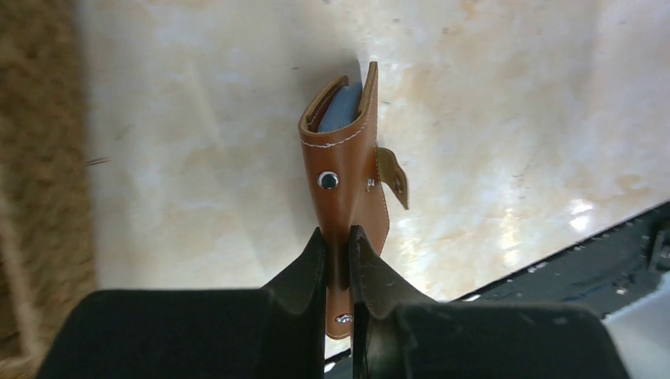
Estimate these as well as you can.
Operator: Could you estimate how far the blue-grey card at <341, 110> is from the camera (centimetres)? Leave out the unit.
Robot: 12
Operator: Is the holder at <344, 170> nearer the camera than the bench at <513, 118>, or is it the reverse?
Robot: holder
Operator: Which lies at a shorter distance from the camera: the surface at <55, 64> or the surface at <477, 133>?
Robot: surface at <55, 64>
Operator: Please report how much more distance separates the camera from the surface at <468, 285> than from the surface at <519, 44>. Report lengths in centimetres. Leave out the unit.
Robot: 8
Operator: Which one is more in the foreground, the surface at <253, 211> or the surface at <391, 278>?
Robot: surface at <391, 278>
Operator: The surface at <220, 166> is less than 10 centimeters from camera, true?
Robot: No
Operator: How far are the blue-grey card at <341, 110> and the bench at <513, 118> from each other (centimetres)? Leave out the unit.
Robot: 14
